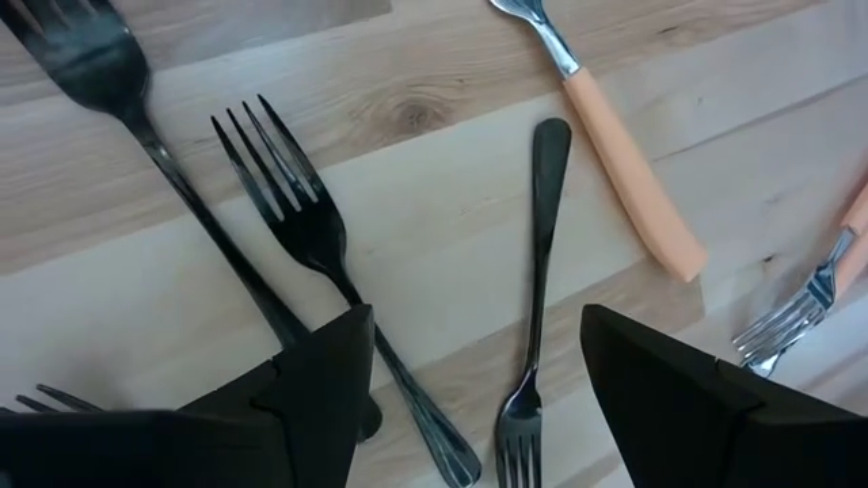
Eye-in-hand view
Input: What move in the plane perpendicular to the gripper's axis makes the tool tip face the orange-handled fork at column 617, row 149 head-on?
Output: Before approaching the orange-handled fork at column 617, row 149, the arm must first move 6.6cm to the right and 3.1cm up.
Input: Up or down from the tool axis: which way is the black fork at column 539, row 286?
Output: In the tool frame, pointing straight at the black fork at column 539, row 286 requires the gripper to move down.
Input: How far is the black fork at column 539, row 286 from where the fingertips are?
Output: The gap between the jaw tips and the black fork at column 539, row 286 is about 8.6cm.
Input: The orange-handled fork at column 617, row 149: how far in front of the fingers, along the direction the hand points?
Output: To be level with the orange-handled fork at column 617, row 149, the gripper must still advance 9.3cm.
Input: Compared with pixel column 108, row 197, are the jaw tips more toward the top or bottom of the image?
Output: The jaw tips are closer to the bottom edge than pixel column 108, row 197.
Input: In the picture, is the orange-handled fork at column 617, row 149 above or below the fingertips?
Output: The orange-handled fork at column 617, row 149 appears above the fingertips in the picture.
